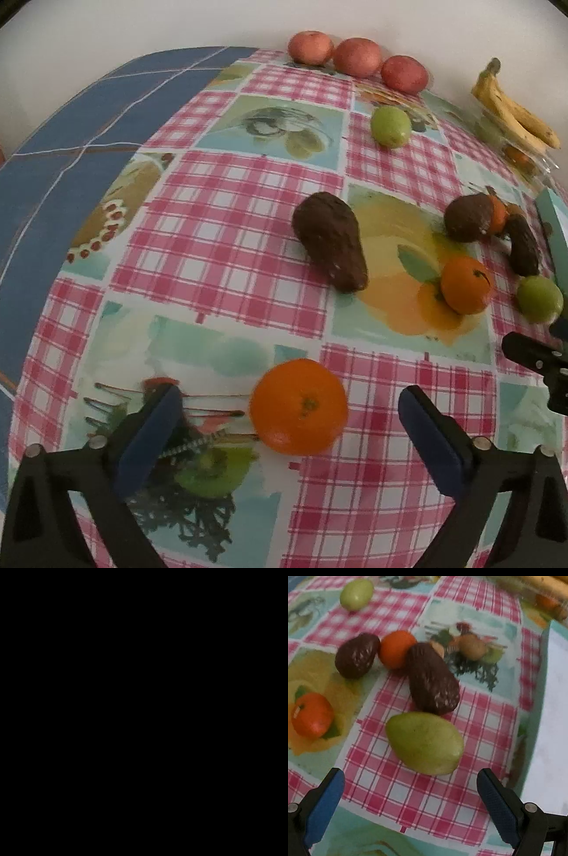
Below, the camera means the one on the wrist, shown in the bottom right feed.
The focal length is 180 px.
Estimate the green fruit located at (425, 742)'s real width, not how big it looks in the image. 5 cm
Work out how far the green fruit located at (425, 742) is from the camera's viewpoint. 10 cm
